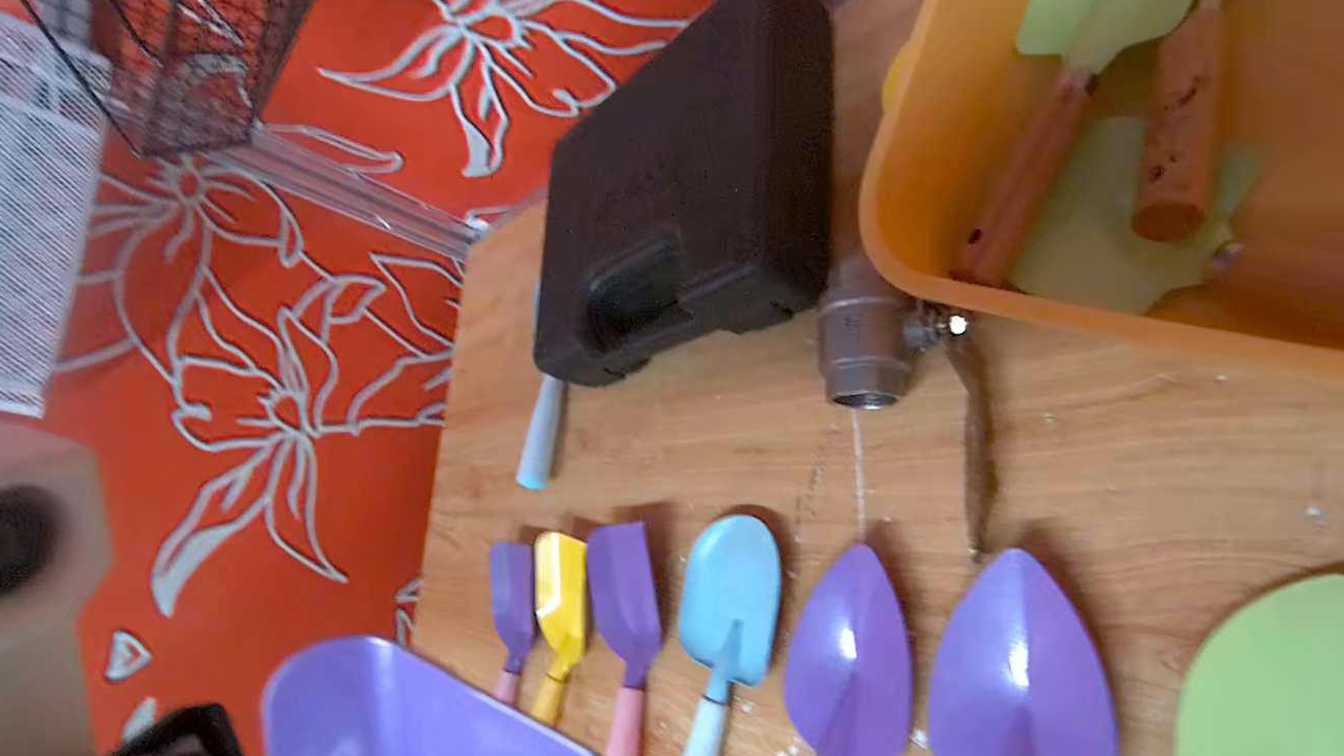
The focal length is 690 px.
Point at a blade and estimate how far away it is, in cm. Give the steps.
Position in the image: (1020, 700)
Opposite edges: (934, 748), (1100, 663)
Apparent span = √((1100 - 934)² + (748 - 663)²) = 186 px
Actual span ≈ 7.4 cm
Distance from the camera = focal length × actual span / apparent span = 690 × 7.4 / 186 = 27.5 cm
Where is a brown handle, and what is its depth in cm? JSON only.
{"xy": [1178, 160], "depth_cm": 24.5}
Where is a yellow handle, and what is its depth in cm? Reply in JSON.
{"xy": [554, 696], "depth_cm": 52.2}
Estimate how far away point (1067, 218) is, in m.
0.292
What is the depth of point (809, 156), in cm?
39.4
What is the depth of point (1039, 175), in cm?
28.9
